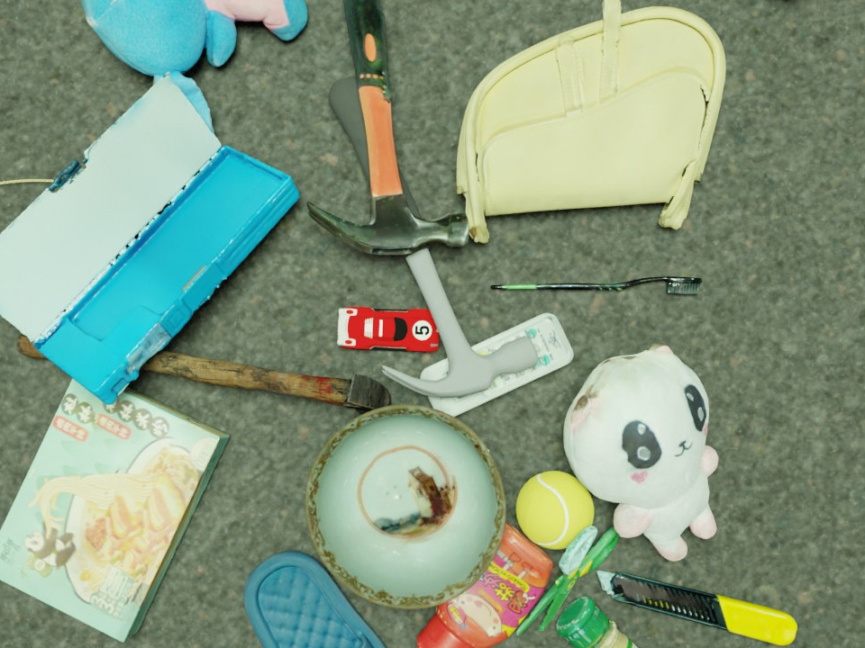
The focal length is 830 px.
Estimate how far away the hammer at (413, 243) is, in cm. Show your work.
Edges: (332, 87), (486, 389)
True span across the view: about 29.9 cm
Span in pixels = sqrt((486 - 332)^2 + (389 - 87)^2) = 339 px
Depth = focal length * true span / span in pixels = 830 * 29.9 / 339 = 73.2 cm
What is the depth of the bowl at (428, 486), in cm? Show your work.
Edges: (405, 405), (405, 609)
True span across the view: about 17.2 cm
Span in pixels = 609 - 405 = 204 px
Depth = focal length * true span / span in pixels = 830 * 17.2 / 204 = 70.0 cm
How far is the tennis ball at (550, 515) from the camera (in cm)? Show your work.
Edges: (555, 470), (555, 550)
True span across the view: about 6.8 cm
Span in pixels = 550 - 470 = 80 px
Depth = focal length * true span / span in pixels = 830 * 6.8 / 80 = 70.5 cm
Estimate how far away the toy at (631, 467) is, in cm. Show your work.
Edges: (667, 345), (667, 560)
True span across the view: about 18.0 cm
Span in pixels = 560 - 345 = 215 px
Depth = focal length * true span / span in pixels = 830 * 18.0 / 215 = 69.5 cm
